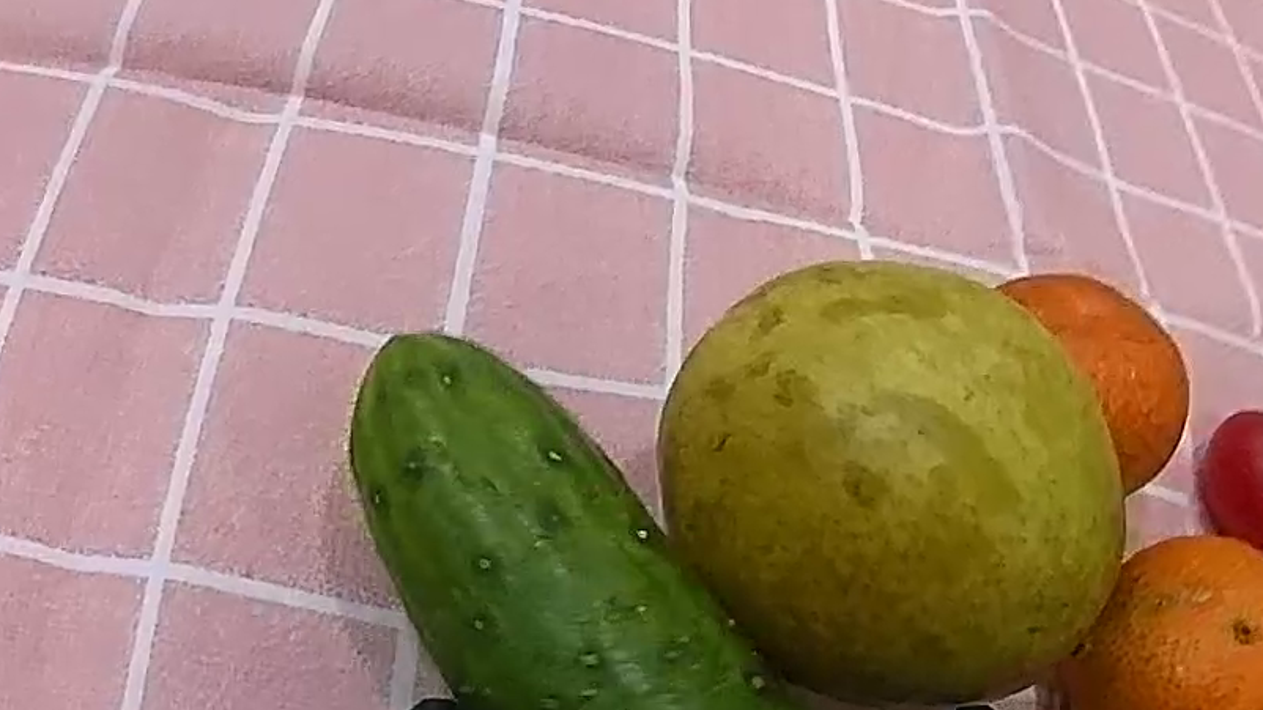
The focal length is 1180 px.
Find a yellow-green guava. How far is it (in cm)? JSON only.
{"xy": [887, 482], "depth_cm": 14.8}
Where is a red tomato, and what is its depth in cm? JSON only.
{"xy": [1262, 482], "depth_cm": 22.6}
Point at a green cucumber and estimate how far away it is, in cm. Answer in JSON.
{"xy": [610, 661], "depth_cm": 14.4}
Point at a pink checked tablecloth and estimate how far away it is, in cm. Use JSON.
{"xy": [73, 30], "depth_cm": 20.4}
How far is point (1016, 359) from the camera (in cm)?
15.9
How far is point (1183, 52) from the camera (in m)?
0.341
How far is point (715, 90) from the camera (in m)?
0.254
